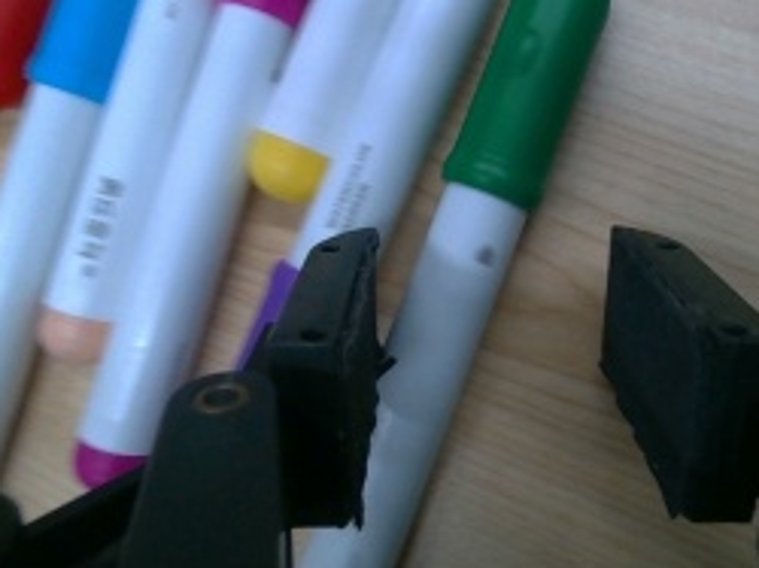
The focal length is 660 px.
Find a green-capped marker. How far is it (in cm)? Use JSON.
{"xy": [508, 129], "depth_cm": 10.6}
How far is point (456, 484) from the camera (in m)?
0.115
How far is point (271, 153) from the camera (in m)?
0.114
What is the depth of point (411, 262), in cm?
12.0
